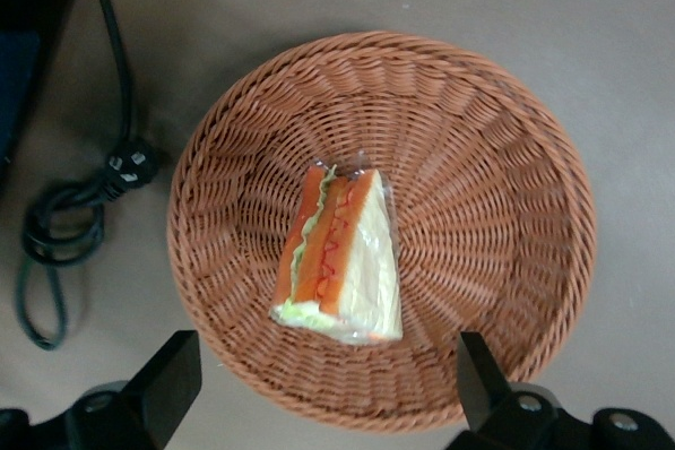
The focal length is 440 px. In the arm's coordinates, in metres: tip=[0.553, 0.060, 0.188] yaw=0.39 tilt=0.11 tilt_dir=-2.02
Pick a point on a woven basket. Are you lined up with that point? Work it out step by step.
Woven basket: at (498, 171)
Spot straight below the gripper: (355, 254)
Error right in the picture ~ 0.096 m
Error up in the picture ~ 0.031 m
Picture right, in the arm's axes = (cos(yaw), sin(yaw)) = (cos(0.39), sin(0.39)) = (0.925, 0.380)
Picture up, in the arm's axes = (-sin(yaw), cos(yaw)) = (-0.380, 0.925)
Move = error right * picture right + error up * picture up = 0.096 * (0.925, 0.380) + 0.031 * (-0.380, 0.925) = (0.077, 0.065) m
Goal = tip + move = (0.553, 0.060) + (0.077, 0.065) = (0.630, 0.125) m
Length of the move = sqrt(0.077**2 + 0.065**2) = 0.101 m
Lined up (within 0.02 m)? 0.101 >= 0.02, so no
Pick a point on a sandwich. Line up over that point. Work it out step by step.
Sandwich: at (340, 258)
Spot straight below the gripper: (355, 254)
Error right in the picture ~ -0.008 m
Error up in the picture ~ -0.001 m
Picture right, in the arm's axes = (cos(yaw), sin(yaw)) = (cos(0.39), sin(0.39)) = (0.925, 0.380)
Picture up, in the arm's axes = (-sin(yaw), cos(yaw)) = (-0.380, 0.925)
Move = error right * picture right + error up * picture up = -0.008 * (0.925, 0.380) + (-0.001) * (-0.380, 0.925) = (-0.007, -0.004) m
Goal = tip + move = (0.553, 0.060) + (-0.007, -0.004) = (0.546, 0.056) m
Length of the move = sqrt((-0.007)**2 + (-0.004)**2) = 0.008 m
Already lined up (within 0.02 m)? 0.008 < 0.02, so yes
